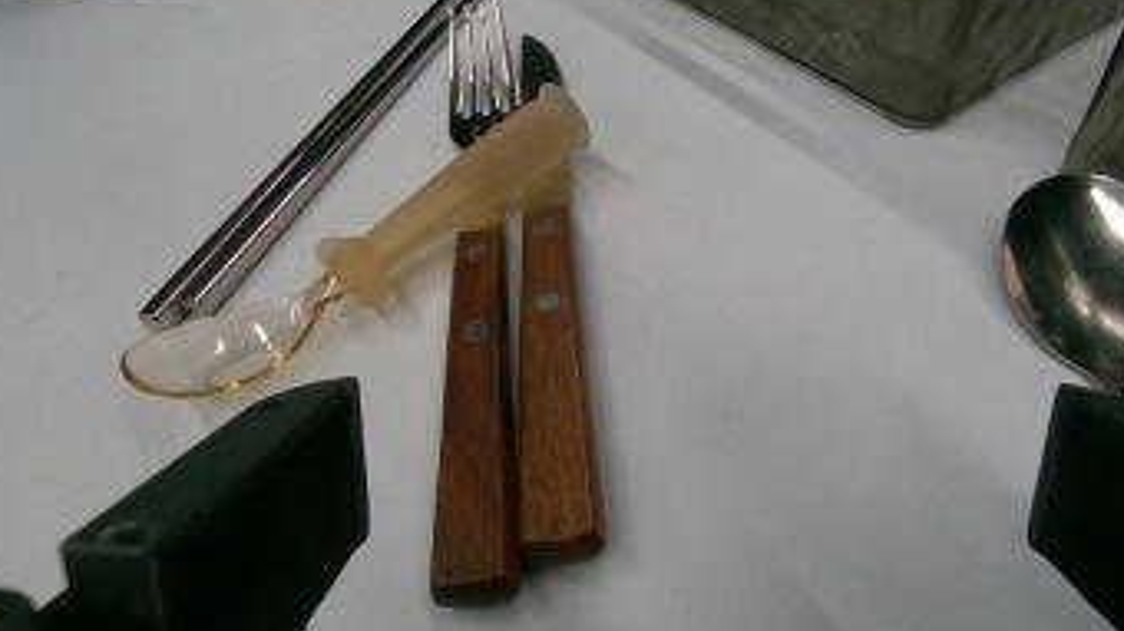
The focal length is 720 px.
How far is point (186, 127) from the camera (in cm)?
24.9
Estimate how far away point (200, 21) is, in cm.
29.9
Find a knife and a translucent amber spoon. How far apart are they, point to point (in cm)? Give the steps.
Knife: pixel (560, 474), depth ≈ 13.9 cm
Translucent amber spoon: pixel (213, 355), depth ≈ 16.7 cm
Difference in the image plane ≈ 8.7 cm
Depth difference = 16.7 - 13.9 = 2.8 cm
Total distance = √(difference in the image plane² + depth difference²) = √(8.7² + 2.8²) = 9.1 cm
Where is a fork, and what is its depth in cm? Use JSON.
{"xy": [477, 573], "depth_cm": 12.9}
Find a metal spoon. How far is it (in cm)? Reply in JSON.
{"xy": [1089, 272], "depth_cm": 16.0}
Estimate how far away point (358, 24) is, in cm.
28.6
